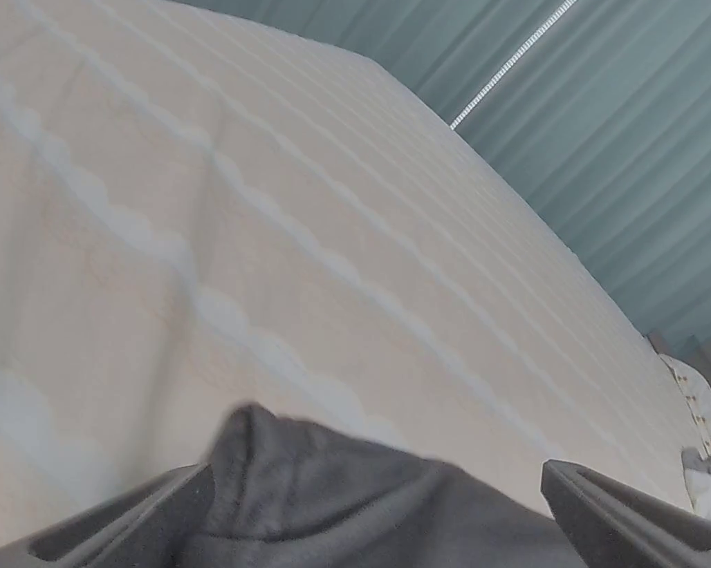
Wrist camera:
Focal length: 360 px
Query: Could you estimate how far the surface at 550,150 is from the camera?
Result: 118.5cm
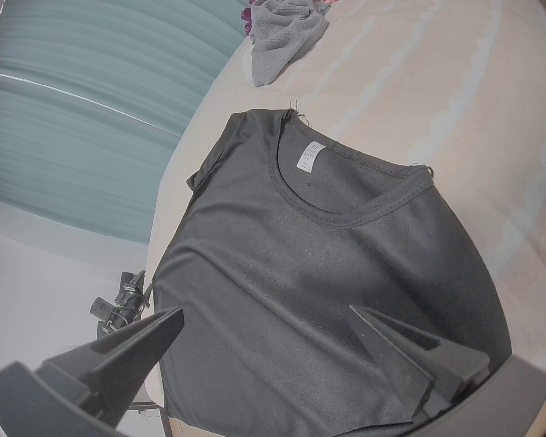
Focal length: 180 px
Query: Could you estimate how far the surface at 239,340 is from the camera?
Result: 16.8cm
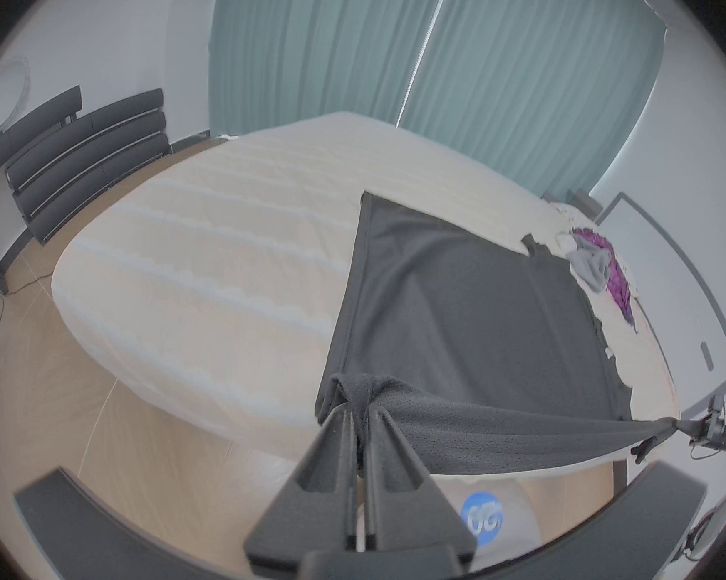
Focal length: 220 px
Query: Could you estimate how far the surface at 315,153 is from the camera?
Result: 44.8cm
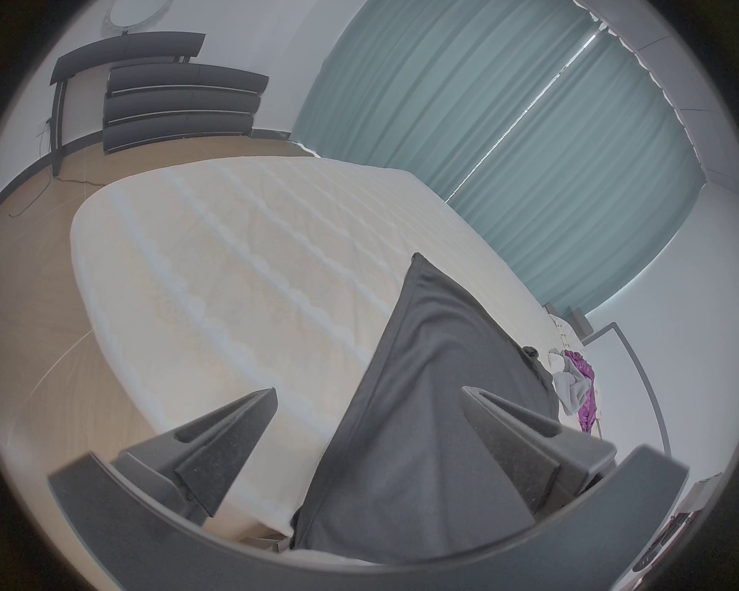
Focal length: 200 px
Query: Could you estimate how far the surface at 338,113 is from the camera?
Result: 137.8cm
